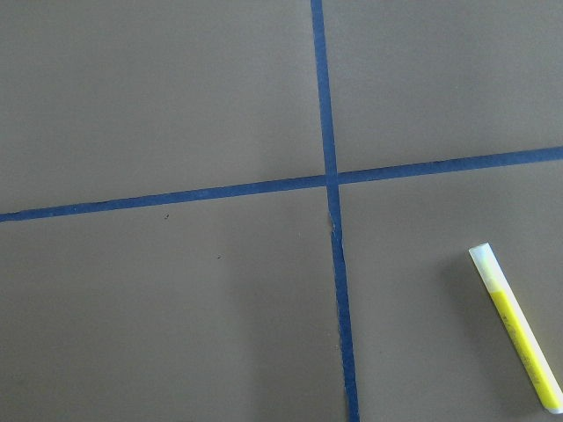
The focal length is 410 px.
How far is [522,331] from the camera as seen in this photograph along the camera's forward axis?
0.999ft

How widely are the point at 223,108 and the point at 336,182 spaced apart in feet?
0.418

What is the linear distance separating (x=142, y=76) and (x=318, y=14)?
0.590 ft

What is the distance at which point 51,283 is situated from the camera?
41.3 cm

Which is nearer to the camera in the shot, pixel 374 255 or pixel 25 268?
pixel 374 255

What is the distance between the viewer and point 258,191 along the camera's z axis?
0.369 m

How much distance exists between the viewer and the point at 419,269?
13.13 inches

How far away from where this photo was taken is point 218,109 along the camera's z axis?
38.3 centimetres

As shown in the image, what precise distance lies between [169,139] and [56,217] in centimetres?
14.6

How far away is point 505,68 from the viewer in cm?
32.8

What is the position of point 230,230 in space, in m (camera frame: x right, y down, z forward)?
(-0.047, 0.019, 0.373)

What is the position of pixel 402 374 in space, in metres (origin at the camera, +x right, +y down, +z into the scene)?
(0.098, 0.134, 0.332)

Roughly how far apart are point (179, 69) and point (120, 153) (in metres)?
0.101

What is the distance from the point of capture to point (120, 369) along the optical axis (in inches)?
15.32

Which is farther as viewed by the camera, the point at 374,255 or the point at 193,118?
the point at 193,118

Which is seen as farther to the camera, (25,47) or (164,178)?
(25,47)

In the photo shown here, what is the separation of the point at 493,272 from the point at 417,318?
6.8 centimetres

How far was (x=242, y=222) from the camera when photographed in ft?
1.215

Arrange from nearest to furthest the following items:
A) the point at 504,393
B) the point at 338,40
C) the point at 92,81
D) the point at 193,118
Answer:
the point at 504,393, the point at 338,40, the point at 193,118, the point at 92,81

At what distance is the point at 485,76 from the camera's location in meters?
0.331

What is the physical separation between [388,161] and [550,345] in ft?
0.616

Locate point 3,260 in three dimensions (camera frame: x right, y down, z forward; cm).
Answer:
(-29.4, 5.4, 42.8)

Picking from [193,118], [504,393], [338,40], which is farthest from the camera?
[193,118]
